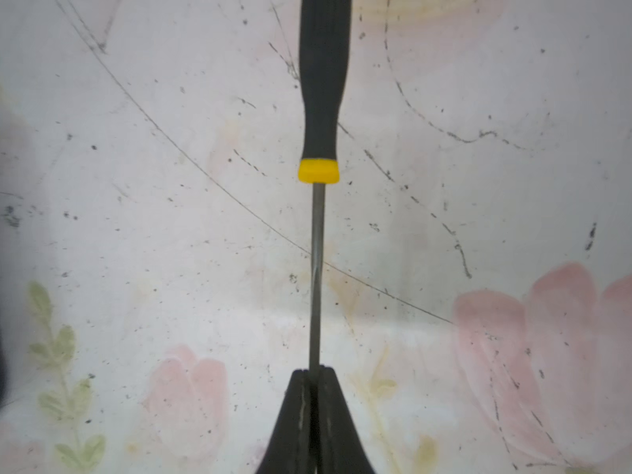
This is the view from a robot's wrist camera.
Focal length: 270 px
The surface at (113,458) and the surface at (595,429): which of them is farther from the lens?
(A) the surface at (595,429)
(B) the surface at (113,458)
=> B
The surface at (380,395) or the surface at (327,415): which one is farther away from the camera?
(A) the surface at (380,395)
(B) the surface at (327,415)
=> A
the depth at the surface at (341,232)?
(A) 21.1 cm
(B) 14.3 cm
=> B
The surface at (252,330) is how far from the camera?
(A) 15.3 cm
(B) 51.4 cm
(C) 28.0 cm
=> A
